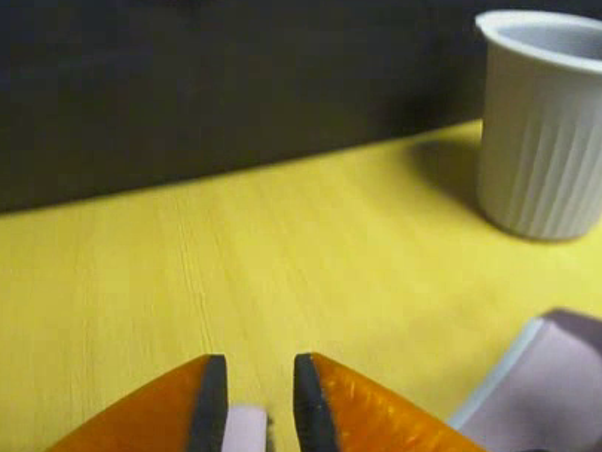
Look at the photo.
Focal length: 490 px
Which is farther away in this picture, the spot at (134, 437) or the spot at (195, 286)?
the spot at (195, 286)
Which is farther away in this picture, the spot at (312, 127) or the spot at (518, 449)?
the spot at (312, 127)
What depth does the camera see the spot at (519, 283) at? Spell it out.
forty-six centimetres
